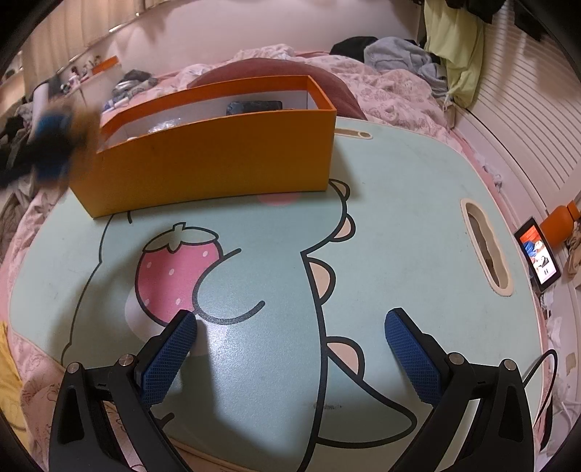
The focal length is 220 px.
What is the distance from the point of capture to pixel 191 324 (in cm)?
10.3

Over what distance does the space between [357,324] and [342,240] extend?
0.185 feet

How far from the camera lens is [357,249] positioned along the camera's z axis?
140mm

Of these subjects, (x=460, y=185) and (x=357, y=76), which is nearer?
(x=460, y=185)

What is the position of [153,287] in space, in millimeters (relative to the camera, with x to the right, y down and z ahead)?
(-90, 27, 125)

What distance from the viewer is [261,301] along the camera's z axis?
0.398 ft

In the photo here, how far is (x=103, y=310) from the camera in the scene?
0.113m

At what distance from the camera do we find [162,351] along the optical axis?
72 millimetres

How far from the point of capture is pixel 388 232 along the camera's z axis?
0.148 metres

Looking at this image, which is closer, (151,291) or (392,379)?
(392,379)

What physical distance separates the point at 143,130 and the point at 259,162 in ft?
0.640

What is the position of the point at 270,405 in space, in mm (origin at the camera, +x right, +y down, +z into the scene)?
(-10, 77, 88)

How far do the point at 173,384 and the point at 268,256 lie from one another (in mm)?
96

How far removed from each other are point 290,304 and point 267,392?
0.050 metres

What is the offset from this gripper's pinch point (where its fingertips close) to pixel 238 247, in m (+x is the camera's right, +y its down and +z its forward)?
(-0.034, -0.036, 0.013)

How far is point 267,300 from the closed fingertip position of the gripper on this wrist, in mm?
17

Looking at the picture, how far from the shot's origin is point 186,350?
0.094 m

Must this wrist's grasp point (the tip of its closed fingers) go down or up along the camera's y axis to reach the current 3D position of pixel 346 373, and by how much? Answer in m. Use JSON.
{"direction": "down", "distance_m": 0.027}

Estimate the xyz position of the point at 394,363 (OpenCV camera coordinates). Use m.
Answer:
(0.055, 0.062, 0.098)

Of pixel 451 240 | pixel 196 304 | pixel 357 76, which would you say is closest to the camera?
pixel 196 304

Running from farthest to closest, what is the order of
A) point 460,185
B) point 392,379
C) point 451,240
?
point 460,185
point 451,240
point 392,379

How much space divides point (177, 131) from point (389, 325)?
170 mm

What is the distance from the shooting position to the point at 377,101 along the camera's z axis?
44.8cm

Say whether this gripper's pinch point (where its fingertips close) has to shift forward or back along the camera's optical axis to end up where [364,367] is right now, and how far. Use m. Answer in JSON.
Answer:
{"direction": "back", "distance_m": 0.031}

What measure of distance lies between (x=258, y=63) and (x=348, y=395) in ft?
1.341

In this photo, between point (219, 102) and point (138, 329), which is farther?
point (219, 102)

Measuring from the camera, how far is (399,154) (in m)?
0.209
